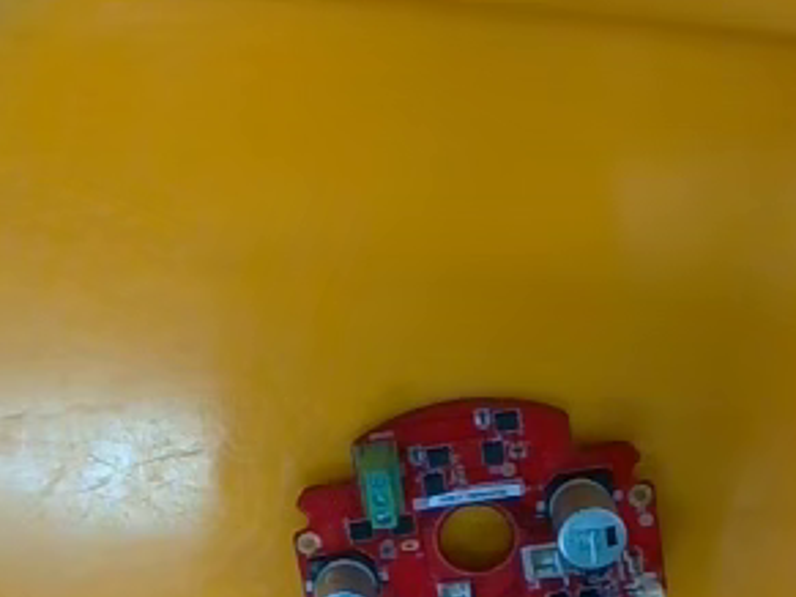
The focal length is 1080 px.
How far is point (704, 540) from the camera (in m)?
0.279
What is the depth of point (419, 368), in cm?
26.3
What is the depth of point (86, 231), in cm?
25.2
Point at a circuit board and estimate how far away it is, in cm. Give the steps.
Pixel: (463, 546)
Endpoints: (304, 585), (661, 534)
Apparent span = sqrt((661 - 304)^2 + (585 - 534)^2) = 361 px
True span ≈ 9.1 cm
Distance = focal length * true span / apparent span = 1080 * 9.1 / 361 = 27.2 cm
